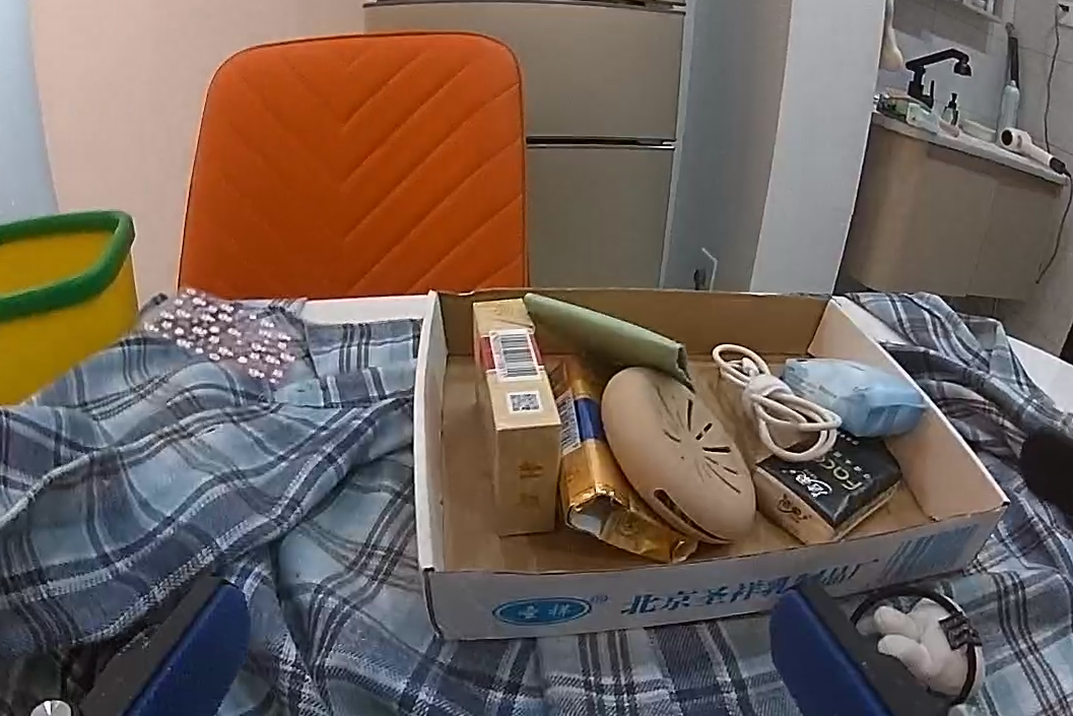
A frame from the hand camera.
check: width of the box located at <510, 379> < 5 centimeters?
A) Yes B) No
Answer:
A
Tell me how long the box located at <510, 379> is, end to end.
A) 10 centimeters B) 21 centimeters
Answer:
A
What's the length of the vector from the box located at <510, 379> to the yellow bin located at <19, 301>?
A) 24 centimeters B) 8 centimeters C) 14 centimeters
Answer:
A
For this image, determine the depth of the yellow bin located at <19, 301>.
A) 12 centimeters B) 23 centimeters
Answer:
B
